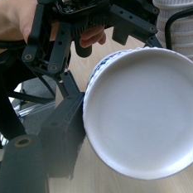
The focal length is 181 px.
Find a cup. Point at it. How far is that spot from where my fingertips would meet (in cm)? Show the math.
Where the fingertips would meet: at (139, 103), depth ≈ 11.2 cm
Cup: at (147, 114), depth ≈ 8.1 cm
Ahead = object depth - fingertip depth = 8.1 - 11.2 = -3.1 cm
Right of the fingertips ≈ 0.1 cm
Down from the fingertips ≈ 0.3 cm
Total distance = √(ahead² + right² + down²) = √((-3.1)² + 0.1² + 0.3²) = 3.1 cm
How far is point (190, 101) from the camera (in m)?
0.08
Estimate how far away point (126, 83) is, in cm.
7.9
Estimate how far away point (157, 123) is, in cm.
8.1
